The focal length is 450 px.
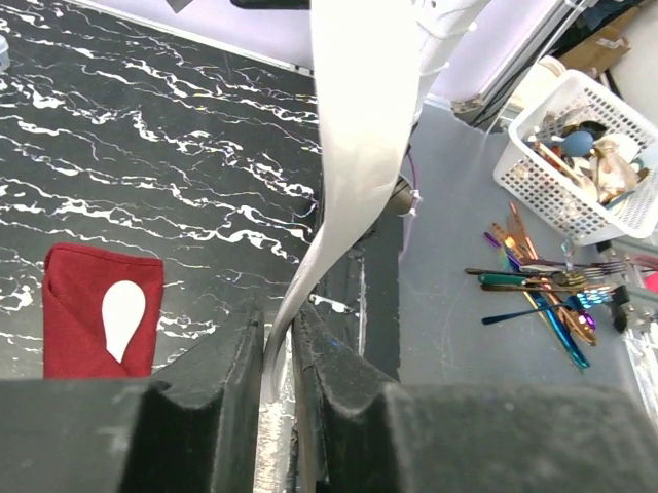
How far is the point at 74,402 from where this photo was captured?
0.031m

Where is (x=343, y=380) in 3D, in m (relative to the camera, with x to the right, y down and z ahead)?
(0.002, 0.024, 0.079)

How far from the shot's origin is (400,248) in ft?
2.198

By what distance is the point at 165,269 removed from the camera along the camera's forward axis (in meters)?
0.523

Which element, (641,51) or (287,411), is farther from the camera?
(641,51)

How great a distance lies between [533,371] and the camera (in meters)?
0.638

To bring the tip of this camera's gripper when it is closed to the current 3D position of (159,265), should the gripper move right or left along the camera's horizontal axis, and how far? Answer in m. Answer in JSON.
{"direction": "left", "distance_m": 0.179}

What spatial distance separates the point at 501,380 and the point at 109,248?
1.742 feet

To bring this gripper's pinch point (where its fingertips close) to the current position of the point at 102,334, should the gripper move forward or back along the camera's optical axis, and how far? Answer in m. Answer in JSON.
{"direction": "forward", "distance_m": 0.289}

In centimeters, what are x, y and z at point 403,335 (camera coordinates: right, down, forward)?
(9.6, 11.6, 59.4)

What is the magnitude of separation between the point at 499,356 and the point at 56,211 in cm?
60.8

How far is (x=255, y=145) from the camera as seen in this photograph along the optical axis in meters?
0.679

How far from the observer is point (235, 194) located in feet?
2.024

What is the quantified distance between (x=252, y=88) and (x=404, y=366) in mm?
505

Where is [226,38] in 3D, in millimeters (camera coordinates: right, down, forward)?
(-190, -386, 809)

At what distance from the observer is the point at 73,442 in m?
0.029

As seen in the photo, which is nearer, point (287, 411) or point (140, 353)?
point (140, 353)

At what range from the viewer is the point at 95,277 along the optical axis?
0.459 m

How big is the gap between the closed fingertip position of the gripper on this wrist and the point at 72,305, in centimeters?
37.9

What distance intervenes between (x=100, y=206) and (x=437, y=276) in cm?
47.3

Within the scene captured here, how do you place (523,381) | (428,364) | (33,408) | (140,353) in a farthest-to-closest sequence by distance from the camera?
(523,381) → (428,364) → (140,353) → (33,408)

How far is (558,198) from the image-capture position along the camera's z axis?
76.2cm

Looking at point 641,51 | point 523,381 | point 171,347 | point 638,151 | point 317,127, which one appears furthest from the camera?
point 641,51

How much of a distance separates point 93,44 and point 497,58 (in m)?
0.702

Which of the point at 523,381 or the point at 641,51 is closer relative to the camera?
the point at 523,381

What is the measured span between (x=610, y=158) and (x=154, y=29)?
2.793 ft

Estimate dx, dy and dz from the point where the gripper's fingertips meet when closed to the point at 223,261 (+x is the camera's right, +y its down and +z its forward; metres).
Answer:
(-0.117, 0.000, 0.409)
